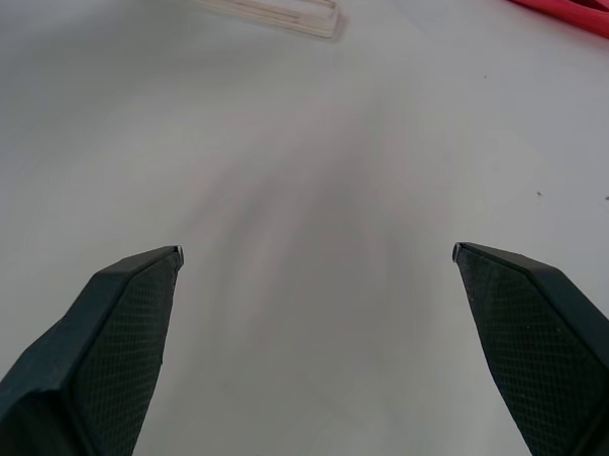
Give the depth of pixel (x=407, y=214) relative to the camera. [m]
0.208 m
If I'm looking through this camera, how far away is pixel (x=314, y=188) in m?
0.212 m
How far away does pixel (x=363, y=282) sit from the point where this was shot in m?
0.177 m
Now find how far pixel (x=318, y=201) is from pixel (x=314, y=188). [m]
0.009 m
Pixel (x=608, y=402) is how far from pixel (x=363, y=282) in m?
0.122 m
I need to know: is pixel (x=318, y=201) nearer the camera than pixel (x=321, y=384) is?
no
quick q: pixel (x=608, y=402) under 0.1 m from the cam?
yes
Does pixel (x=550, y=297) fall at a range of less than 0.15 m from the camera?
yes
